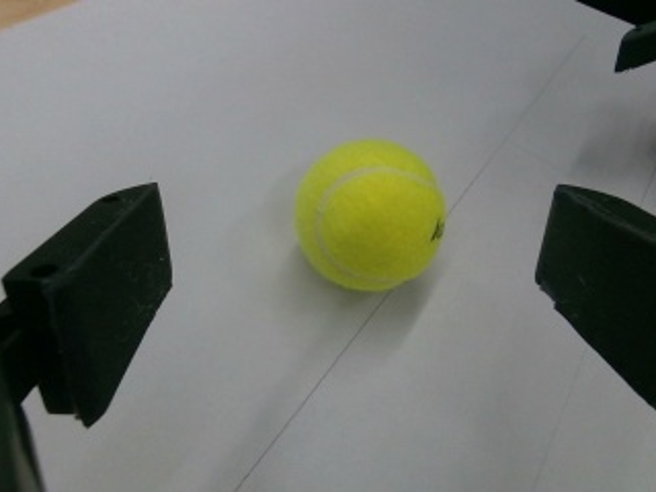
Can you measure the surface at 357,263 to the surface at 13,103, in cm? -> Approx. 22.5 cm.
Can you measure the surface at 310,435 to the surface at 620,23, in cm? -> Approx. 48.3 cm.
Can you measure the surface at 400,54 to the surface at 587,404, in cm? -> Approx. 26.5 cm.
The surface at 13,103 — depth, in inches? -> Approx. 9.9 in.
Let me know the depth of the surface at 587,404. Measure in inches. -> Approx. 7.9 in.
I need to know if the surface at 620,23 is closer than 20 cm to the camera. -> Nope.
